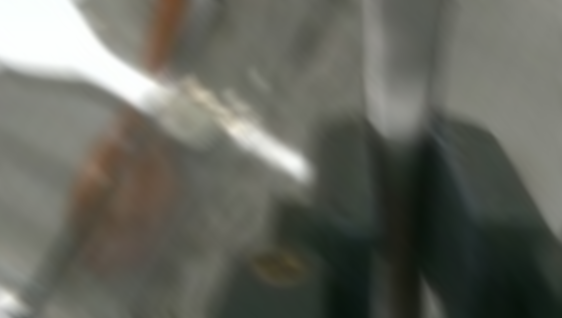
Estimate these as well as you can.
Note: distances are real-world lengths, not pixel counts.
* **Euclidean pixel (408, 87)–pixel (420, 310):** 3.3 cm
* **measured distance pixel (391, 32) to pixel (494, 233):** 3.1 cm
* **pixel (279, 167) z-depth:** 25.8 cm
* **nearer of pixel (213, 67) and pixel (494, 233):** pixel (494, 233)
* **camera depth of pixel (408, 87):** 8.4 cm
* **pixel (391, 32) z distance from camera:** 8.3 cm
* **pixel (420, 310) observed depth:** 9.2 cm
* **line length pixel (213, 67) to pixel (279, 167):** 5.8 cm
